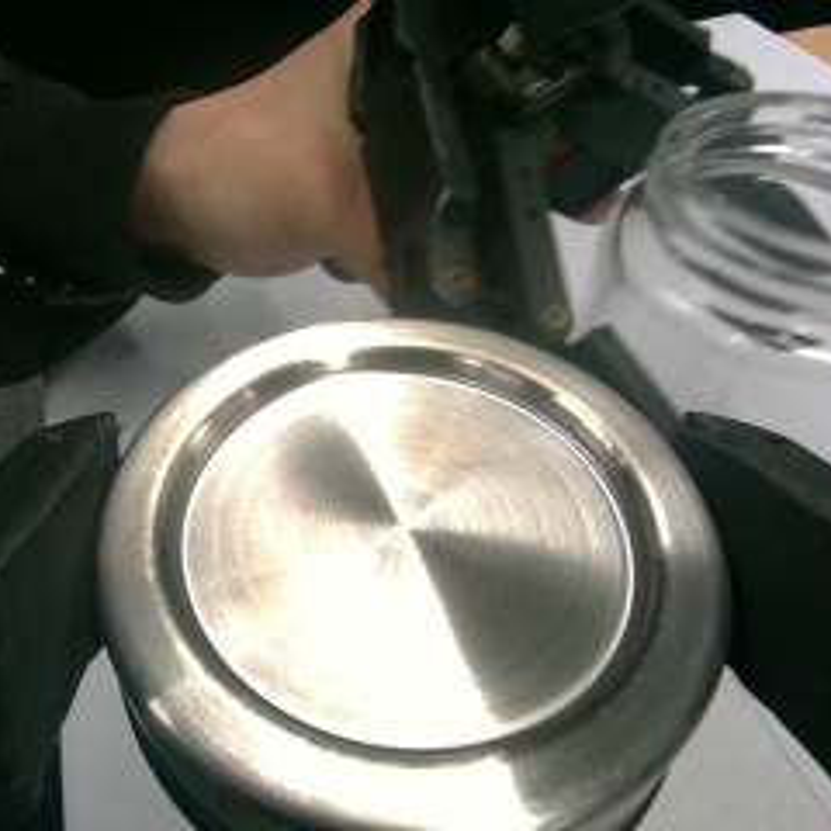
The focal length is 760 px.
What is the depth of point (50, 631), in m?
0.070
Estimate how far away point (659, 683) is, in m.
0.069
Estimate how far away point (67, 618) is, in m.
0.074
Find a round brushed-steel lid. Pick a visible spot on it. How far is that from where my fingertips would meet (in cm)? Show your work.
Where the fingertips would meet: at (387, 458), depth ≈ 11.2 cm
Round brushed-steel lid: at (410, 562), depth ≈ 7.7 cm
Forward = object depth − fingertip depth = 7.7 − 11.2 = -3.5 cm
Right of the fingertips ≈ 0.0 cm
Down from the fingertips ≈ 0.9 cm
Straight-line distance = √(forward² + right² + down²) = √((-3.5)² + 0.0² + 0.9²) = 3.6 cm
